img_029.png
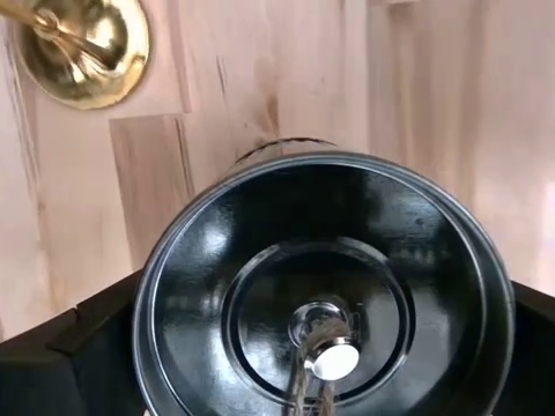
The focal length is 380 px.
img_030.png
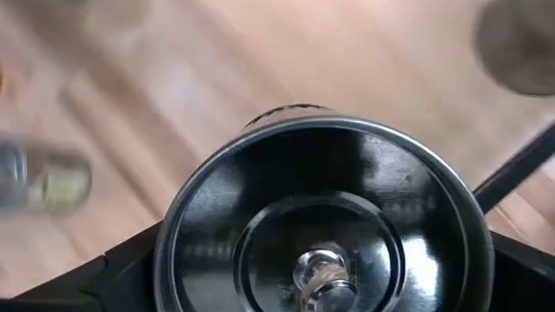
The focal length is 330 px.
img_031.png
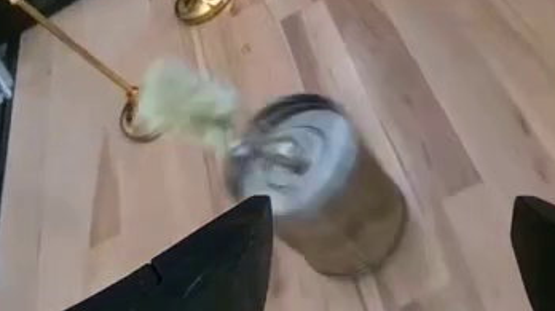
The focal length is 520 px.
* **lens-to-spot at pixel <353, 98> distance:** 388 millimetres
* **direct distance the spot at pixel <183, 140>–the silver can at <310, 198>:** 222 millimetres
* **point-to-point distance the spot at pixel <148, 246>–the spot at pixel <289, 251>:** 123 millimetres
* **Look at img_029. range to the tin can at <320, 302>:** 81 millimetres
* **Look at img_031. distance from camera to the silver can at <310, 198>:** 259 millimetres
